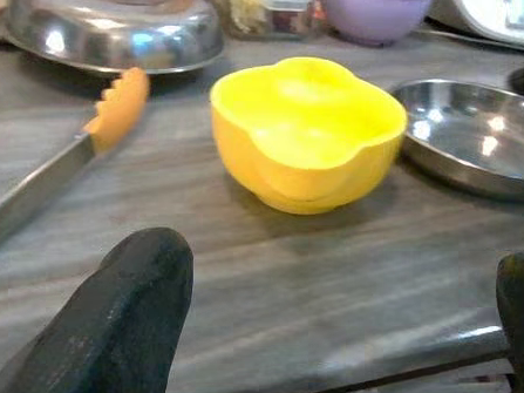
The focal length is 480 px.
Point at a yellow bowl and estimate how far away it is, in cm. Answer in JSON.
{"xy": [310, 127], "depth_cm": 29.8}
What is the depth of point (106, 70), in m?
0.33
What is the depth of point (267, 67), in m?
0.29
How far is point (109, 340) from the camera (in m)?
0.06
